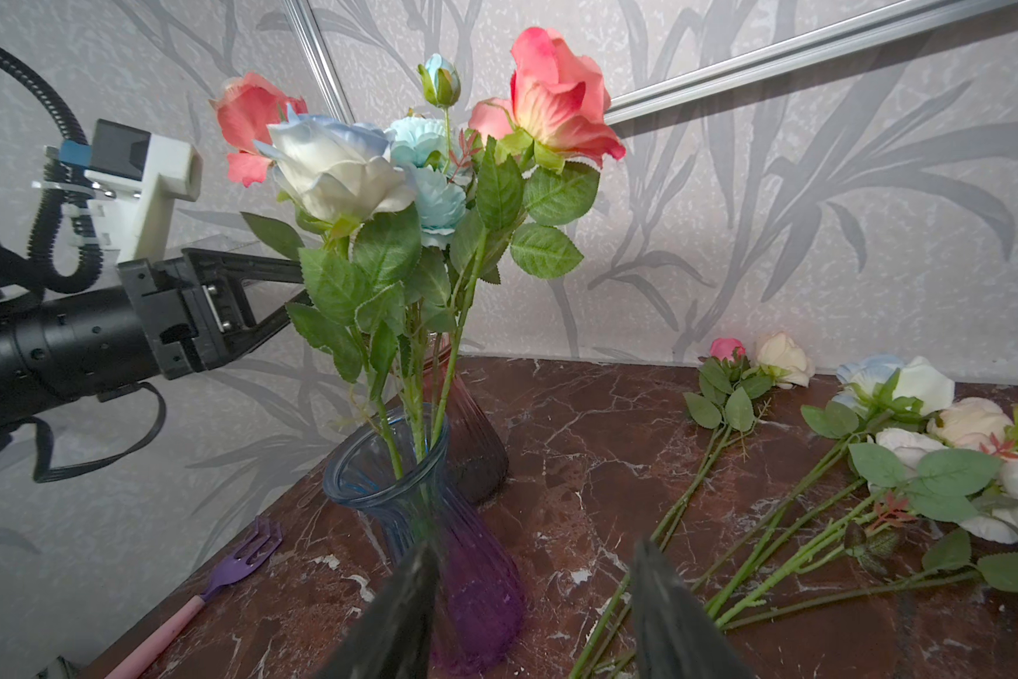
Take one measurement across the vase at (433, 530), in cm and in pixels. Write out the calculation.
True size ≈ 23.7 cm
Edges: (367, 425), (508, 649)
Size in the image = √((508 - 367)² + (649 - 425)²) = 265 px
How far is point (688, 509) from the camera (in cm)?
43.9
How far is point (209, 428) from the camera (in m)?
0.654
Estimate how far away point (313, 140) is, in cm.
20.3
